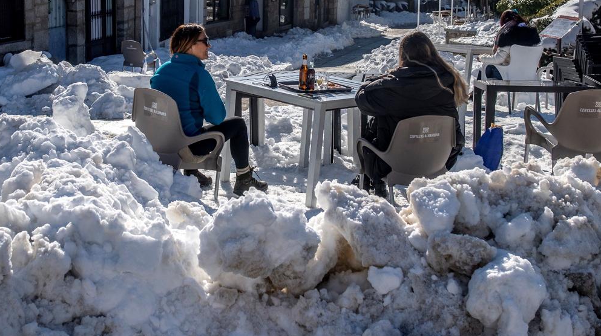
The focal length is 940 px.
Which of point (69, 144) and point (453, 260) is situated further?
point (69, 144)

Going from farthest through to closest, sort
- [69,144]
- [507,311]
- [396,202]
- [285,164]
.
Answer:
[285,164], [396,202], [69,144], [507,311]

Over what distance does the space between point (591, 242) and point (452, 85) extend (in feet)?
7.33

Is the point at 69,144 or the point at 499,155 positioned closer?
the point at 69,144

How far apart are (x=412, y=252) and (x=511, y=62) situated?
6442 mm

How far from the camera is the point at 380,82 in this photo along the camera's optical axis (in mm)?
6156

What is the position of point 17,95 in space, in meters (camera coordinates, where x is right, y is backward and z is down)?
(-3.72, -12.33, -0.96)

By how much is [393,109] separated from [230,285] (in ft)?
8.20

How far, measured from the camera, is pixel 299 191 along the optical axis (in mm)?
7297

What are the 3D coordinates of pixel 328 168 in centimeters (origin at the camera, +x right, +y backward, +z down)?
(24, -796, 1)

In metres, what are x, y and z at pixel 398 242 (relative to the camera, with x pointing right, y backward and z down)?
(0.42, -4.04, 0.32)

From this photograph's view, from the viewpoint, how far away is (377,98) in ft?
20.2

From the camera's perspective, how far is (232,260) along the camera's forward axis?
12.5 ft

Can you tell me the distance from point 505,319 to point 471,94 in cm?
748

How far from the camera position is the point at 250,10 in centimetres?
2937

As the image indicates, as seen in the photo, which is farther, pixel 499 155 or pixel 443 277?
pixel 499 155

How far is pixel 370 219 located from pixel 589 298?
0.99m

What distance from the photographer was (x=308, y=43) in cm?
2596

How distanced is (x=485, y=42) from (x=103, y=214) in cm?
1653

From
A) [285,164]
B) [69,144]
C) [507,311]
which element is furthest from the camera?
[285,164]

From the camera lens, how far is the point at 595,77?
8.87 meters

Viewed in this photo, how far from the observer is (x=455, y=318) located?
383cm

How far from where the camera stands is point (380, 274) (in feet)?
12.7
